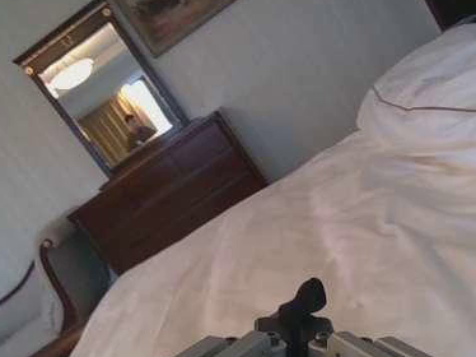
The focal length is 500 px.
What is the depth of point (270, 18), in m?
3.327
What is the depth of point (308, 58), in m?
3.399
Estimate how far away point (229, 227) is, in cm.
140.8
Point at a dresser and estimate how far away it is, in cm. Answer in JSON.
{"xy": [197, 172], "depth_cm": 309.5}
